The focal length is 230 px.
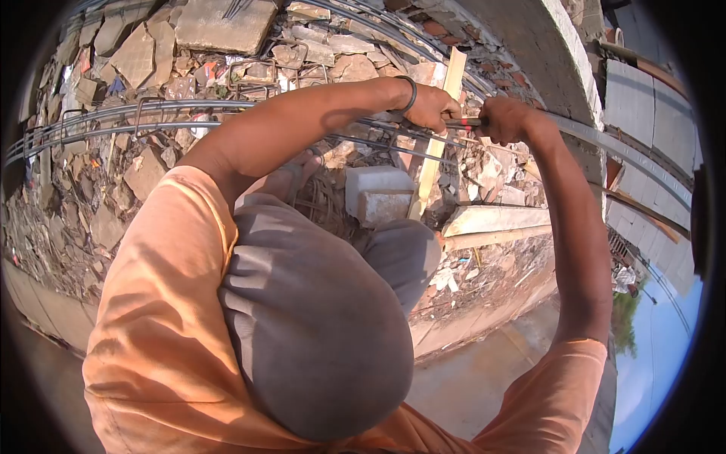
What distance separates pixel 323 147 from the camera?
49.7 cm

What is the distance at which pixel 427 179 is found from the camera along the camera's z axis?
0.471m

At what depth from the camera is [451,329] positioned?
141.0cm

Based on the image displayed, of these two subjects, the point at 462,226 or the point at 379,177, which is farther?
the point at 462,226

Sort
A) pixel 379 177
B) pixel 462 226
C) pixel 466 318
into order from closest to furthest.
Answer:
pixel 379 177 < pixel 462 226 < pixel 466 318

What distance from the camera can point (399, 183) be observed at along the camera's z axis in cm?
52.5

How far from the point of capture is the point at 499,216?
29.75 inches

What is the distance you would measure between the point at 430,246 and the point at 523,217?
2.639 feet

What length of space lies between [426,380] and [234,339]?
174.6 centimetres

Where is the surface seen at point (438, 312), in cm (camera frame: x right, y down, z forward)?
(45.7, 49.4, 114.4)

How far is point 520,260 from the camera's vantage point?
1.173m

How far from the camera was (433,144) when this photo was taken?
1.465ft

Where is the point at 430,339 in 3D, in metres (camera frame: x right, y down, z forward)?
(0.500, 0.771, 1.341)

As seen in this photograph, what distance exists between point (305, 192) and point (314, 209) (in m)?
0.045

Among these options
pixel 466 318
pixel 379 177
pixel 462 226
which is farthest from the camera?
pixel 466 318

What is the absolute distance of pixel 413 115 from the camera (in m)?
0.282

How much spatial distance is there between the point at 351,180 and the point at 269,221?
365 mm

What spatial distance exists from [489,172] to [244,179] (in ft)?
2.134

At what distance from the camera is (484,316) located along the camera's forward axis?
62.35 inches

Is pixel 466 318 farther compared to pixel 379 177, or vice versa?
pixel 466 318

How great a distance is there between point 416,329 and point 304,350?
1.273 m

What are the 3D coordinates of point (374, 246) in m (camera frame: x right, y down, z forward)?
(0.034, 0.041, 0.392)
